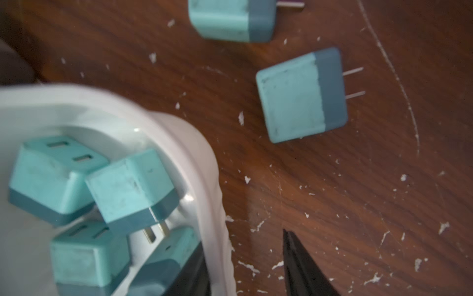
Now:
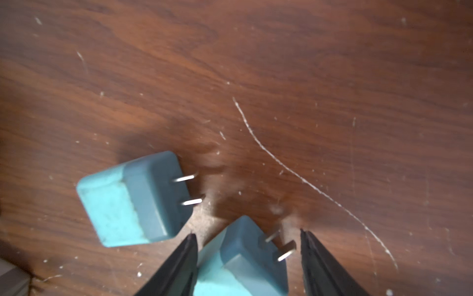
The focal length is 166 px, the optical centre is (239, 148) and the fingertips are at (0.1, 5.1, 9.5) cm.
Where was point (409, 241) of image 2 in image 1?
[435, 130]
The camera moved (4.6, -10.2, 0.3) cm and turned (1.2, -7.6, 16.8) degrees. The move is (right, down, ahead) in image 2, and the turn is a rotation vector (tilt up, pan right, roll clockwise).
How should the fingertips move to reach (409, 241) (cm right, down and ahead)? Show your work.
Same point in image 1: (435, 130)
Lens distortion: small
Without the rotation = (435, 130) rotated by (-1.2, 7.6, -16.8) degrees = (479, 61)
Disparity in y = 61 - 241 = -180 px
Pixels from centre = 61 - 148 = -87 px
Depth = (focal length · move down - pixels from centre · move ahead) / disparity = (166 · (-10.2) - (-87) · 0.3) / (-180) = (-1693.2 - (-26.1)) / (-180) = -1667.1 / (-180) = 9.3 cm
Right of the camera ≈ 9.5 cm
Down from the camera ≈ 4.8 cm
Offset = (right, down, depth) - fingertips = (9.5, 4.8, 9.3) - (0.1, 5.1, 9.5) = (9.4, -0.3, -0.2) cm
Between the fingers? no
